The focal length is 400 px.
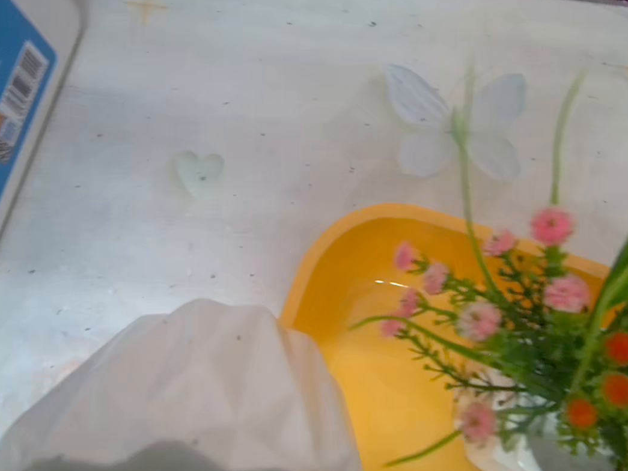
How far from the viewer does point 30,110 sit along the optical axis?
1.007 ft

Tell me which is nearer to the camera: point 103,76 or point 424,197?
point 424,197

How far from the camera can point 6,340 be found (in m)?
0.280

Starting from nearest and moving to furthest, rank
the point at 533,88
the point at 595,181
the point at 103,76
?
the point at 595,181, the point at 533,88, the point at 103,76

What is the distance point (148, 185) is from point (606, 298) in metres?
0.288

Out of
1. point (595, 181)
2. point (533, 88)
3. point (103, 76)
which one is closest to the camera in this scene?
point (595, 181)

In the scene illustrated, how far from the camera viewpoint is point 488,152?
29.8 cm

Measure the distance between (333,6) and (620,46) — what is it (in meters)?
0.228

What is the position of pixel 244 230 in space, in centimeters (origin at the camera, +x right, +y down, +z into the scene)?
(-4.8, -0.1, 29.2)

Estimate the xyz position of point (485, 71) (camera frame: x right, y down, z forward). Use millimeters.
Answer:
(134, -117, 319)

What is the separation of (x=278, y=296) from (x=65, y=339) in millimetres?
143

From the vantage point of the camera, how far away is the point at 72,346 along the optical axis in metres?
0.276

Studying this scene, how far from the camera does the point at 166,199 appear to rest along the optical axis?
304 millimetres

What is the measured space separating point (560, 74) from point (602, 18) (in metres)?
0.061

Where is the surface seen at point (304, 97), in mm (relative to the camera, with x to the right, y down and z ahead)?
(-6, -96, 322)

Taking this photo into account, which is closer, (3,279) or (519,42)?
(3,279)

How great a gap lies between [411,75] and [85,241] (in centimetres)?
26.4

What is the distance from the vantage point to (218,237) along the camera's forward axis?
0.957 ft

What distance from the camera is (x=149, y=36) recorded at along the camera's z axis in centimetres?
35.1

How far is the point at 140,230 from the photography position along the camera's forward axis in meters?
0.298

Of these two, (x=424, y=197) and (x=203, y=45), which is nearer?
(x=424, y=197)

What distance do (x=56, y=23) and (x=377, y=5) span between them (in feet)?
0.769

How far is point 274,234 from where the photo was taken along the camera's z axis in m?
0.289
